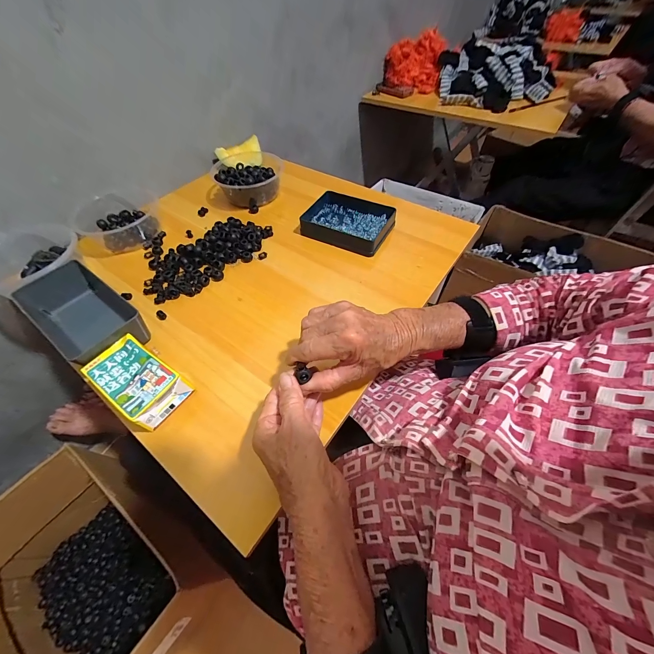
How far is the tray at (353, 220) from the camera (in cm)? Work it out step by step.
Endpoints: (305, 211), (387, 236)
Physical size ≈ 15.6 cm
Size in the image = sqrt((387 - 305)^2 + (236 - 211)^2) = 86 px
Focal length ≈ 290 px
Depth = focal length * physical size / size in the image = 290 * 15.6 / 86 = 52.6 cm
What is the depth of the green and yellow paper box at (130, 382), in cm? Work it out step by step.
Endpoints: (104, 350), (171, 414)
Physical size ≈ 10.9 cm
Size in the image = sqrt((171 - 104)^2 + (414 - 350)^2) = 93 px
Depth = focal length * physical size / size in the image = 290 * 10.9 / 93 = 34.0 cm
